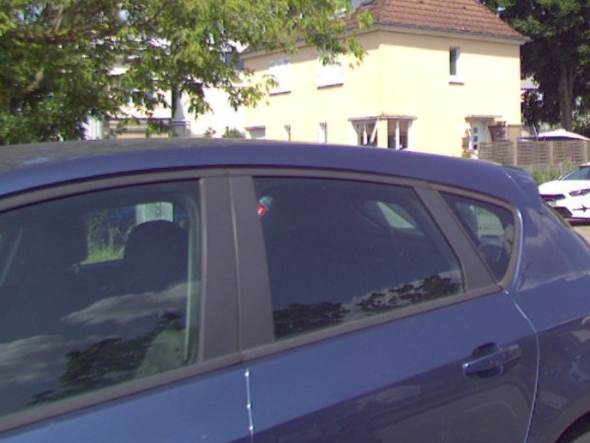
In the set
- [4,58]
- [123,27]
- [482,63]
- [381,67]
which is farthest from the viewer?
[482,63]

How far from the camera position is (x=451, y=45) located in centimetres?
3404

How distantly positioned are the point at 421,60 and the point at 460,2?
414 cm

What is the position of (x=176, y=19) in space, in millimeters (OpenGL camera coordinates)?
(-1274, 2131, -9460)

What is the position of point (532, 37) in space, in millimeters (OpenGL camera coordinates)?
(10525, 7737, -36060)

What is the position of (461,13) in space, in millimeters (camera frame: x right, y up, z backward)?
(7045, 8409, -34795)

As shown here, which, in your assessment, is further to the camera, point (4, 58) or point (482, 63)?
point (482, 63)

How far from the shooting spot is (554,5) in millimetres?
34853

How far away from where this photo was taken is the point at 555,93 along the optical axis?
44.1m

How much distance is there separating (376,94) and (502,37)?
6.87 m

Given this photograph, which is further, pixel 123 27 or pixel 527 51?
pixel 527 51

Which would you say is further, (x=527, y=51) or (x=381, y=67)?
(x=527, y=51)

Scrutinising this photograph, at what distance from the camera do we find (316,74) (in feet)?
118

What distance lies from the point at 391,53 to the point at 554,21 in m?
8.58

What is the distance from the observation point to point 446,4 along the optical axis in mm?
34610

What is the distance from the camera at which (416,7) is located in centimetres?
3352

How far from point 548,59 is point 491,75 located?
12.2 feet

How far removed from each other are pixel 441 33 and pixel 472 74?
2.28 m

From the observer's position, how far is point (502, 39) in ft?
115

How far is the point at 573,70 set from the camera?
39.5 meters

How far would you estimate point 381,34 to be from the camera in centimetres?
3206

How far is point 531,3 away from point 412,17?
10.7m

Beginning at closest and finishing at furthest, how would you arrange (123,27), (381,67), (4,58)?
(123,27)
(4,58)
(381,67)
